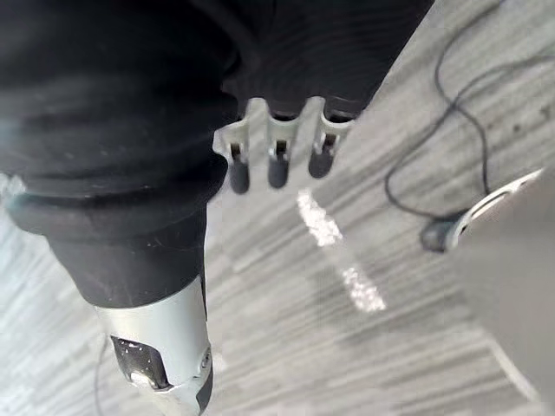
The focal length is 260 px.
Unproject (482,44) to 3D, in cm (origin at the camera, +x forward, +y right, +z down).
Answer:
(46.6, 38.8, -31.9)

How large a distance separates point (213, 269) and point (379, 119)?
1.883 ft

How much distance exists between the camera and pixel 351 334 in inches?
23.77

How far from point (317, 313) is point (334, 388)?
18.4cm

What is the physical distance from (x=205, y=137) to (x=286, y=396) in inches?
31.03

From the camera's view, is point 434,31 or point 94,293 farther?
point 434,31

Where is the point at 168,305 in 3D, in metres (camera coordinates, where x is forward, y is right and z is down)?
(0.079, -0.031, 0.027)

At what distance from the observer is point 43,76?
4.2 centimetres

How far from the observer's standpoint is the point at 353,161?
1.895 ft

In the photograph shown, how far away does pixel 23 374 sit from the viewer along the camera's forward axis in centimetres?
129.9

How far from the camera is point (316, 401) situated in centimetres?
64.6

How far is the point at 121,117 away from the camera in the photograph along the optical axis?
4.8cm

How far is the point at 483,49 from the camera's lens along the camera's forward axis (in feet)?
1.527

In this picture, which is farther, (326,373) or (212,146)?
(326,373)

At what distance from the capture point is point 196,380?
9.7 cm

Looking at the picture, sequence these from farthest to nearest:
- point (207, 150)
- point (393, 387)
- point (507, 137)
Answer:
point (393, 387) > point (507, 137) > point (207, 150)

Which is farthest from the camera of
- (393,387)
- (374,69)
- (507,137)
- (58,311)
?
(58,311)

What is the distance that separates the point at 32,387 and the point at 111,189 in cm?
188.7

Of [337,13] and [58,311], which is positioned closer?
[337,13]

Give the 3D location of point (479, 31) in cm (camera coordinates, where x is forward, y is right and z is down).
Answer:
(46.6, 38.5, -34.4)

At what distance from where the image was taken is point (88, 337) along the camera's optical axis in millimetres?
1026

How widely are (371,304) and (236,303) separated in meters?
0.358

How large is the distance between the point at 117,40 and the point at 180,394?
0.345 ft
